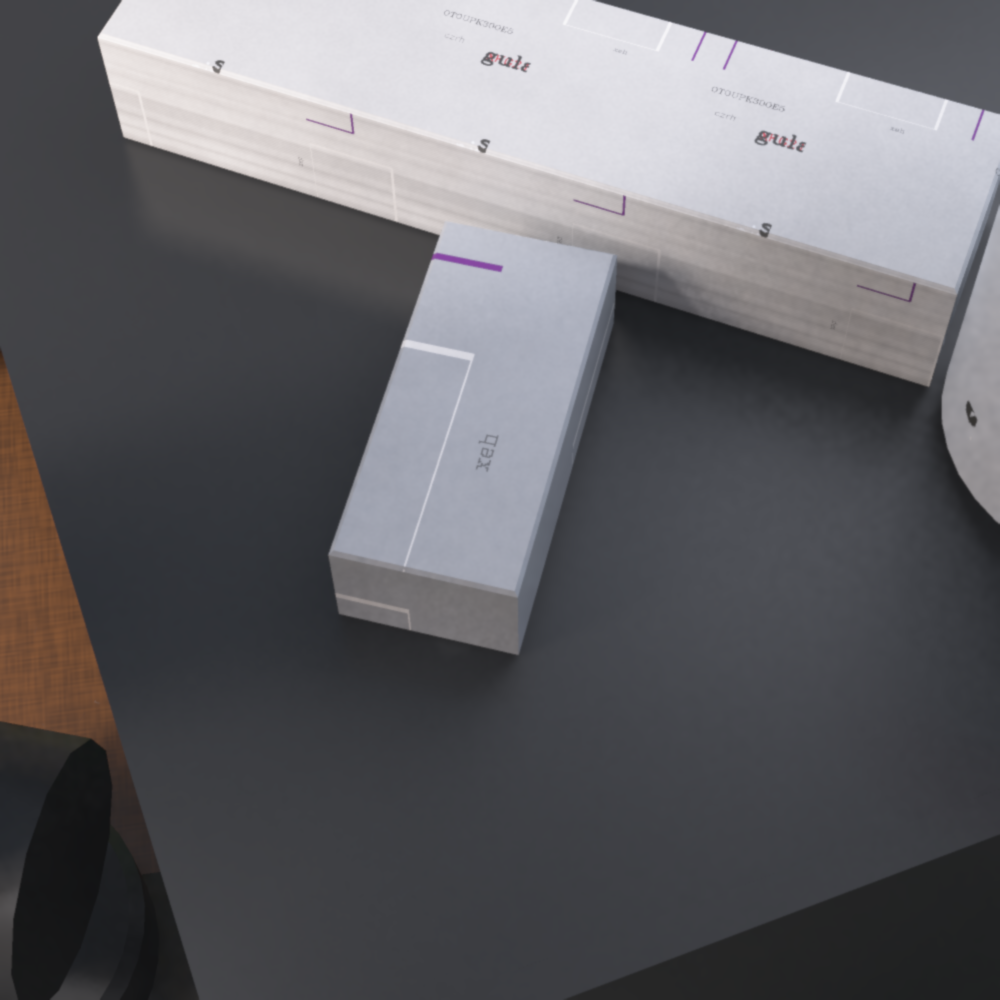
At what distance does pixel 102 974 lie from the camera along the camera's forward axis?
59.3 cm

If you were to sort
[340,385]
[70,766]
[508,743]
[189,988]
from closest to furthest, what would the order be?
[508,743] → [340,385] → [70,766] → [189,988]

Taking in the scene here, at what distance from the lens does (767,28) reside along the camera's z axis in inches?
19.02

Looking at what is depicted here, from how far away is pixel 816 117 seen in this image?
424 mm

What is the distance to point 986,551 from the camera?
0.409 metres

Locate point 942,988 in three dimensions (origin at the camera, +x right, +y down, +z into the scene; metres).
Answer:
(0.104, 0.114, 0.471)

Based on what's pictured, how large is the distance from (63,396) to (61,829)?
0.150m

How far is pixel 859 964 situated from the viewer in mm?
422

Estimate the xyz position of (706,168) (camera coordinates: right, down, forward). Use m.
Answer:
(0.043, -0.069, 0.417)

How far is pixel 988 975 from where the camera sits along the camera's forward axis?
478mm

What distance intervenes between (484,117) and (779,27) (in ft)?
0.318

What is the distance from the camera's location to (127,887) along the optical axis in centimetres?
60.7

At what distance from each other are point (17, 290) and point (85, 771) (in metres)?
0.155

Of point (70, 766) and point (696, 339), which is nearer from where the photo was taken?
point (696, 339)

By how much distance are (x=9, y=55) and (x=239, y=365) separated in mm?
109

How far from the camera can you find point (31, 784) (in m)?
0.517

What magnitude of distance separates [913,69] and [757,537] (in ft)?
0.441

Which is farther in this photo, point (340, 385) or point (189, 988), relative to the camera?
point (189, 988)

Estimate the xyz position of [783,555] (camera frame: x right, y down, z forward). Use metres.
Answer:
(0.058, 0.011, 0.409)

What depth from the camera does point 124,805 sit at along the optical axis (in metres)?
0.658

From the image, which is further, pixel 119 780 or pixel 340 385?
pixel 119 780

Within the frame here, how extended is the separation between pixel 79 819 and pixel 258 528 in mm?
168

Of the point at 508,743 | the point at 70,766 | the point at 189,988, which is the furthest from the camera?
the point at 189,988
